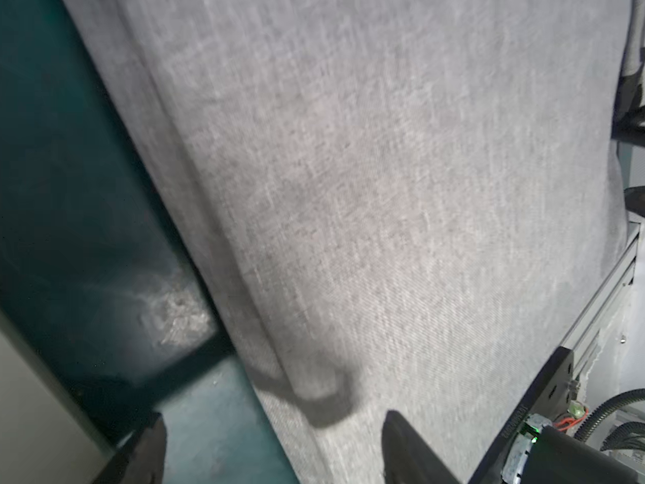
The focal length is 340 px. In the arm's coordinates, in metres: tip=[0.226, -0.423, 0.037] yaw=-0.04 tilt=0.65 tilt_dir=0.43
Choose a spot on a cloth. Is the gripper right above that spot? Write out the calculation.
Cloth: pixel (364, 105)
Going straight down, the gripper lands at: (239, 400)
Offset right in the picture ≈ 0.015 m
Offset up in the picture ≈ 0.083 m
Picture right, in the arm's axes = (cos(yaw), sin(yaw)) = (cos(-0.04), sin(-0.04)) = (0.999, -0.040)
Picture up, in the arm's axes = (-sin(yaw), cos(yaw)) = (0.040, 0.999)
Move = offset right × picture right + offset up × picture up = 0.015 × (0.999, -0.040) + 0.083 × (0.040, 0.999) = (0.018, 0.082) m
Target = tip + move = (0.226, -0.423) + (0.018, 0.082) = (0.244, -0.341) m
Distance to move = √(0.018² + 0.082²) = 0.084 m
Lined up (within 0.02 m)? 0.084 ≥ 0.02, so no
